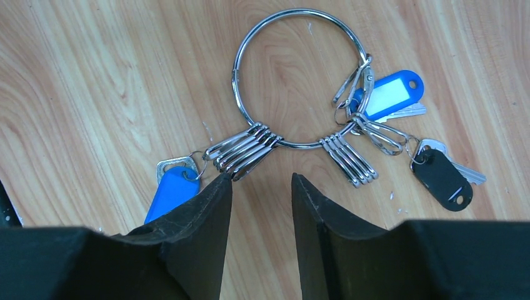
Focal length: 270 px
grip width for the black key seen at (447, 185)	23mm
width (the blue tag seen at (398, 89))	22mm
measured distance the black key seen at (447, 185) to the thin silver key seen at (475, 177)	23mm
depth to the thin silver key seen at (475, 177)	174mm
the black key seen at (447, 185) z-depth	169mm
